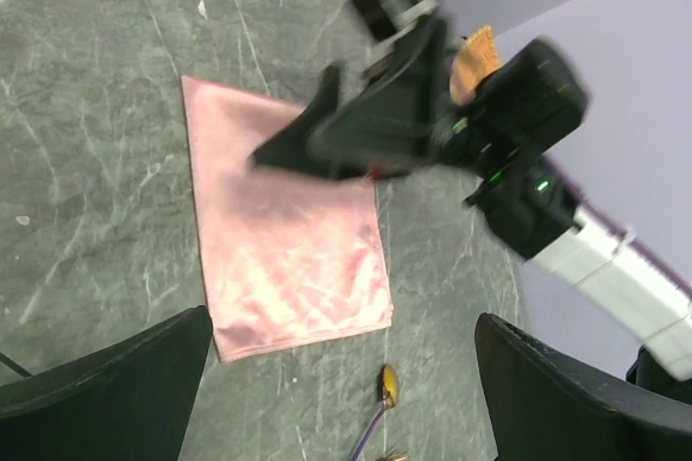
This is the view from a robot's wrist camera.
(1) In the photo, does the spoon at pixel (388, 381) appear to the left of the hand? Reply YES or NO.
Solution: NO
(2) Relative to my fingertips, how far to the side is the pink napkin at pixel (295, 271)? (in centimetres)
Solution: left by 6.0 cm
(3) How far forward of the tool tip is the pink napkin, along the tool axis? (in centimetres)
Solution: 20.9 cm
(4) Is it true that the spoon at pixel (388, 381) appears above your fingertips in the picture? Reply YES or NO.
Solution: NO
